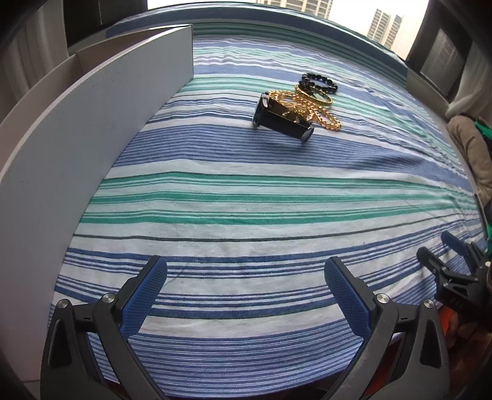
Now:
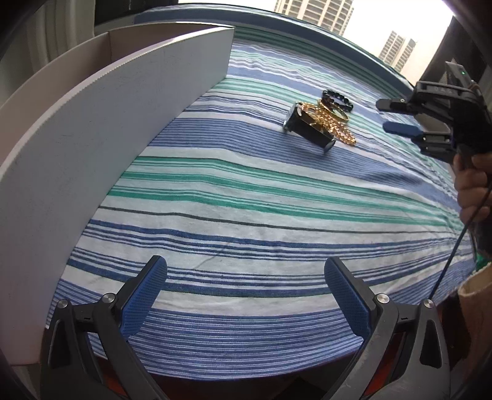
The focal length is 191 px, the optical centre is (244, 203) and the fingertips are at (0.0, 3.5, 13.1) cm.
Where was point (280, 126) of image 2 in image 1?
[249, 122]
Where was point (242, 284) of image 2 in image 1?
[206, 305]
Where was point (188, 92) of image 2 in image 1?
[150, 102]
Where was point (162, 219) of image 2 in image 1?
[124, 243]
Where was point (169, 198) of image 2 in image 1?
[130, 221]
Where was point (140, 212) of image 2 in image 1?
[106, 237]
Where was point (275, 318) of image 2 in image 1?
[244, 339]
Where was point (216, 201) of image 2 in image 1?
[174, 218]
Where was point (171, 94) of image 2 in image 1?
[131, 107]
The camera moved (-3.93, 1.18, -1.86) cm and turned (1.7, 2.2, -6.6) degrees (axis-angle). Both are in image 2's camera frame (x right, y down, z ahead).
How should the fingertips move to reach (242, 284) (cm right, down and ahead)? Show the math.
Match in image 1: (206, 305)
Lens distortion: too large to triangulate
Depth by eye ≈ 13.5 cm
Right of the camera ≈ -0.1 cm
Down from the camera ≈ 6.1 cm
From the fingertips = (right, down, depth) - fingertips = (-0.1, 6.1, 13.5) - (0.0, 3.5, 13.1) = (-0.1, 2.6, 0.4) cm
Between the fingers? no
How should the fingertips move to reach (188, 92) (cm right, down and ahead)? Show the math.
Match in image 1: (150, 102)
Lens distortion: too large to triangulate
Depth by eye ≈ 20.5 cm
Right of the camera ≈ -7.1 cm
Down from the camera ≈ -14.0 cm
From the fingertips = (right, down, depth) - fingertips = (-7.1, -14.0, 20.5) - (0.0, 3.5, 13.1) = (-7.1, -17.5, 7.4) cm
Between the fingers? no
